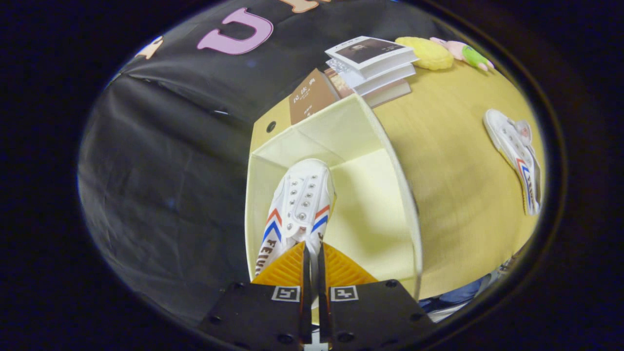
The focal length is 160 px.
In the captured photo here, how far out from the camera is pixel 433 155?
23.5 centimetres

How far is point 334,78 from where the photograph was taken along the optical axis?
0.382 metres

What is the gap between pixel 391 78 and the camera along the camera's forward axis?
0.851 ft

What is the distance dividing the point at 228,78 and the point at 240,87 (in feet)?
0.327

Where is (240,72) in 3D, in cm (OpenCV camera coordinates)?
(-37.0, -61.9, 53.9)

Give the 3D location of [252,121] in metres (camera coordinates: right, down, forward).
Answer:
(-0.377, -0.415, 0.846)

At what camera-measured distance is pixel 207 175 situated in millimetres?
593

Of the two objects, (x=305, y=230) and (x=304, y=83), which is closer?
(x=305, y=230)

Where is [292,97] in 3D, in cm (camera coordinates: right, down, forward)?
(-8.6, -35.7, 50.9)

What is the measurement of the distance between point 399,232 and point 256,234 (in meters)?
0.226

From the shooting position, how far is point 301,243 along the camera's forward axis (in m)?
0.135

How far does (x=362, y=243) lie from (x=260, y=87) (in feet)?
2.890

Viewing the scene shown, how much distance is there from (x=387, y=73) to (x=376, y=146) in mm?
208

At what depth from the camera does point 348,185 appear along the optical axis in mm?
307

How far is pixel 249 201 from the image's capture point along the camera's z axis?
0.745 ft

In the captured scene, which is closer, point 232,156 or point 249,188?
point 249,188

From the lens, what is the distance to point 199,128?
1.987 ft

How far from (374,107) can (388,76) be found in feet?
0.331

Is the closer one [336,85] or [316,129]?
[316,129]

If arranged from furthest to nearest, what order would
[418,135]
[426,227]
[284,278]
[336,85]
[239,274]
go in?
[239,274] → [336,85] → [418,135] → [426,227] → [284,278]

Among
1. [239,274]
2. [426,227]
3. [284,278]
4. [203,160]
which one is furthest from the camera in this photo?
[203,160]

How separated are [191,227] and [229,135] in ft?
1.825

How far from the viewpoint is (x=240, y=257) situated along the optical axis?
55.5 centimetres
